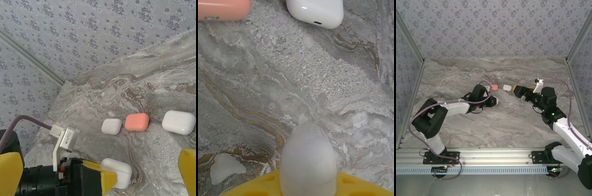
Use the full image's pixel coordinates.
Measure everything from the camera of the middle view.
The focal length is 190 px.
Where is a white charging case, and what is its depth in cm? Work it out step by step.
Location: (308, 169)
Endpoints: (280, 174), (336, 174)
Apparent size = 336 - 280 = 56 px
Physical size: about 2.1 cm
Depth = focal length * physical size / apparent size = 190 * 2.1 / 56 = 7.1 cm
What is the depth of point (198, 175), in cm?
11.4
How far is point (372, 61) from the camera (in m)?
0.22
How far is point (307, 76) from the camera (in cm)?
17.0
